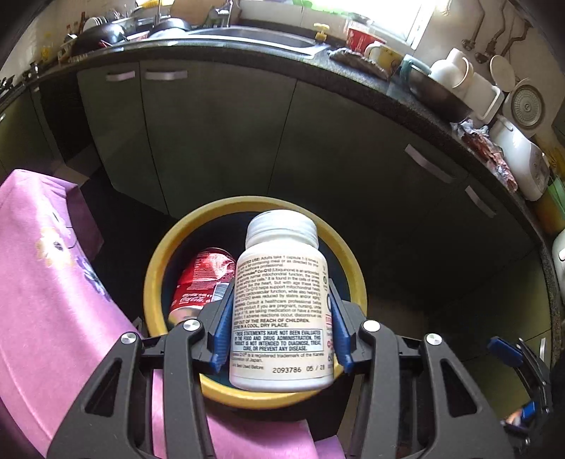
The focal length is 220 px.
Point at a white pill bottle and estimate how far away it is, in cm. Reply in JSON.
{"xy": [281, 307], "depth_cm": 7.7}
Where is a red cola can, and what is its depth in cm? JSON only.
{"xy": [201, 282], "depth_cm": 19.9}
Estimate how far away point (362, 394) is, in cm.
5.0
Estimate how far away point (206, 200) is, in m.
0.673
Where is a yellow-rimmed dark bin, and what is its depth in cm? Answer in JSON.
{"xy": [155, 268], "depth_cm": 18.2}
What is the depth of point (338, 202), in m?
0.515
